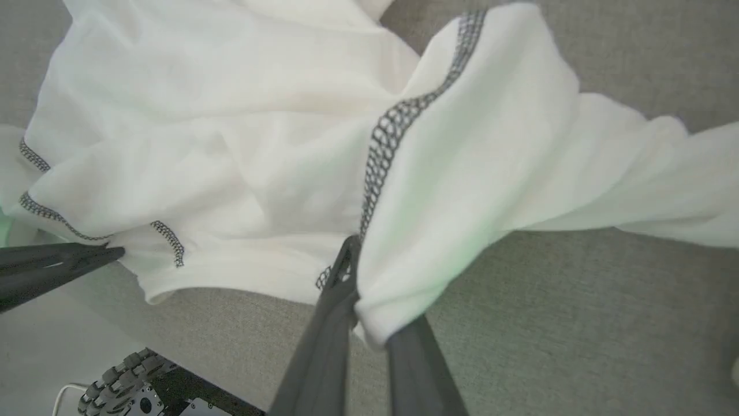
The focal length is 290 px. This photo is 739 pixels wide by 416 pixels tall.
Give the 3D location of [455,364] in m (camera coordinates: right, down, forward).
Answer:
(0.044, 0.079, 0.140)

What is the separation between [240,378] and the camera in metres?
0.182

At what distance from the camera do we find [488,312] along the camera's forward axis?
0.443 ft

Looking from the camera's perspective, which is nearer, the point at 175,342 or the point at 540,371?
the point at 540,371

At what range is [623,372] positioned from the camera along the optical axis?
0.391 feet

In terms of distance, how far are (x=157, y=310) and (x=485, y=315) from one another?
218 mm

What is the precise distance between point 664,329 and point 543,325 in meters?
0.049

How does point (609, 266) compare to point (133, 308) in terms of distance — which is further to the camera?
point (133, 308)

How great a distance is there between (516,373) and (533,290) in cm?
4.1

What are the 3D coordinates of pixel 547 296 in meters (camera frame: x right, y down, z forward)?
(0.081, 0.041, 0.127)

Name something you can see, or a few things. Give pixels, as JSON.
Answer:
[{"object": "wheel", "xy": [115, 382]}]

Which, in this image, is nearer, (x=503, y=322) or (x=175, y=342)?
(x=503, y=322)

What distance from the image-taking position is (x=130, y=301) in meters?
0.207

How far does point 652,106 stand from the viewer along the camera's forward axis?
12.1 centimetres

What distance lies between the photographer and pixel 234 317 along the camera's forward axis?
0.585ft

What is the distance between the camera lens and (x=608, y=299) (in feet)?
0.397

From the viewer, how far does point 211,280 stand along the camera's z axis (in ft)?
0.533

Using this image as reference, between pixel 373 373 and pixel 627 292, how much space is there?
12.6cm
